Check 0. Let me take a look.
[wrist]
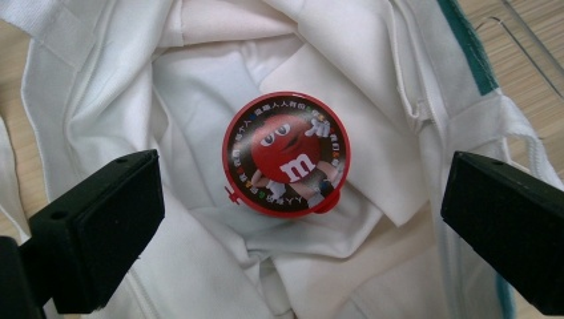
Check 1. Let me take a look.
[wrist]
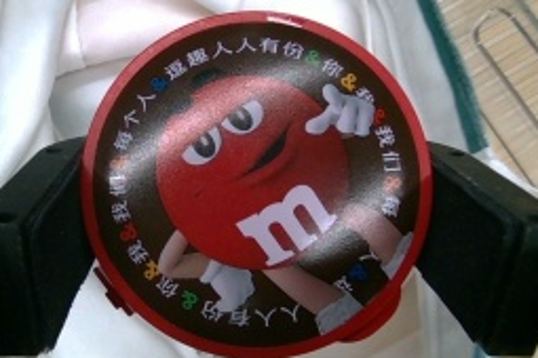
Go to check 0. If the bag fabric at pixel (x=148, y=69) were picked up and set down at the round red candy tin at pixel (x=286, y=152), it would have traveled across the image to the right.
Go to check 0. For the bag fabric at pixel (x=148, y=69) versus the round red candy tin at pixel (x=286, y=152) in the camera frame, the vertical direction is up.
